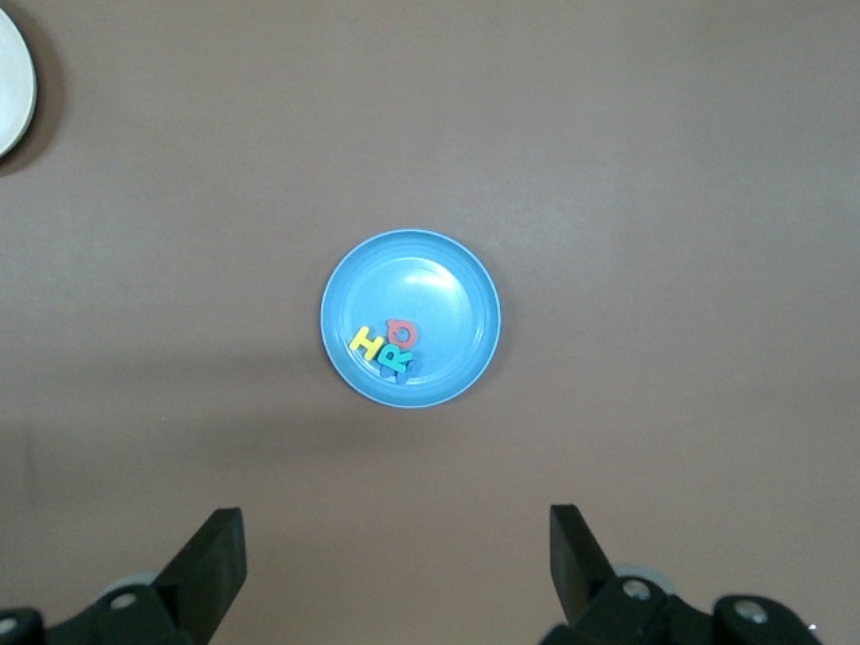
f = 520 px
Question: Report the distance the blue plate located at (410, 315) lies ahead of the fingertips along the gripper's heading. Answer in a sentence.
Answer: Along where the gripper points, the separation between its tips and the blue plate located at (410, 315) is 430 mm.

